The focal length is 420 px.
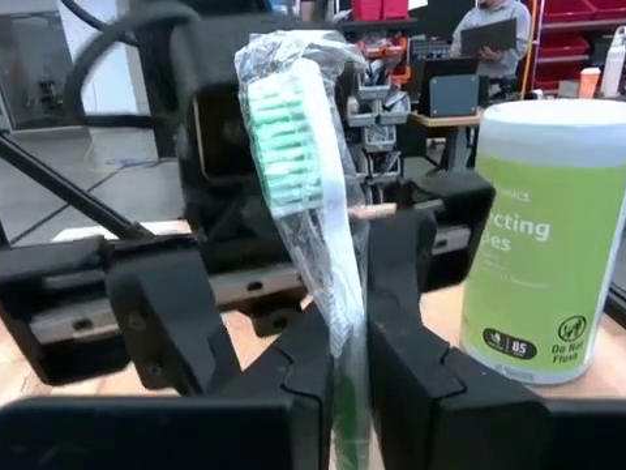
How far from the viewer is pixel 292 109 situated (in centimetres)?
9.2

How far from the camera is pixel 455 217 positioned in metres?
0.175

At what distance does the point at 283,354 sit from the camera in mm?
70

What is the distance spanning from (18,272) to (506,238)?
298 millimetres

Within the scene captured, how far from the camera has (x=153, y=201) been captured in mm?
3191

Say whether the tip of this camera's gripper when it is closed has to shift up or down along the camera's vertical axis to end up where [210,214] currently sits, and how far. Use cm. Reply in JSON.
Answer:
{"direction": "up", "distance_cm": 2.7}

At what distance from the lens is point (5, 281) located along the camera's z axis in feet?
0.391

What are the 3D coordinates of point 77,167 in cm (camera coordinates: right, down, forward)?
(-230.6, -65.7, 405.0)

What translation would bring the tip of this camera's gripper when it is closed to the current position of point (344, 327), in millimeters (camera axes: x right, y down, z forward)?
(-2, 0, -22)

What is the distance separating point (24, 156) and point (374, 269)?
54.5cm

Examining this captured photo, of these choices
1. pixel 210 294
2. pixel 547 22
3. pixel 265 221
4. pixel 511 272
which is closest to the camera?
pixel 210 294

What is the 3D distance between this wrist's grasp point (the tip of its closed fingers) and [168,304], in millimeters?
52

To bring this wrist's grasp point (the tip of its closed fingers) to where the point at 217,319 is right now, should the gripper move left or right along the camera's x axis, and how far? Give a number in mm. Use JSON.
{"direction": "left", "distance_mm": 37}

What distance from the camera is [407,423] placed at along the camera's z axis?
70 millimetres

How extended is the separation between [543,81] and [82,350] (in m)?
4.282

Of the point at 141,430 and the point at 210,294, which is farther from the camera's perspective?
the point at 210,294

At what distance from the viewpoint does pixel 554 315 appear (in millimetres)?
314

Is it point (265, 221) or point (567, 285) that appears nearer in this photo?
point (265, 221)

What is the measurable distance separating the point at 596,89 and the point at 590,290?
267.1 cm

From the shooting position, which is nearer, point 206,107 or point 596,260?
point 206,107

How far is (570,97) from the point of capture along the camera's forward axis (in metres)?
2.383

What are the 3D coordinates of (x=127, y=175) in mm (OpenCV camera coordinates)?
(-1777, -566, 3972)

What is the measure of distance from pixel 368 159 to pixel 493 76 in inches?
35.60

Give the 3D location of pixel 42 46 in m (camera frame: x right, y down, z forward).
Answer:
(-2.840, -1.975, 4.319)

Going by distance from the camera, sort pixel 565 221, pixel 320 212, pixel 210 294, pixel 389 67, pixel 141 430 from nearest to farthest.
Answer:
pixel 141 430, pixel 320 212, pixel 210 294, pixel 565 221, pixel 389 67

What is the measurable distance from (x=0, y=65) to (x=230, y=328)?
5259 mm

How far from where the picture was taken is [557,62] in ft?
11.737
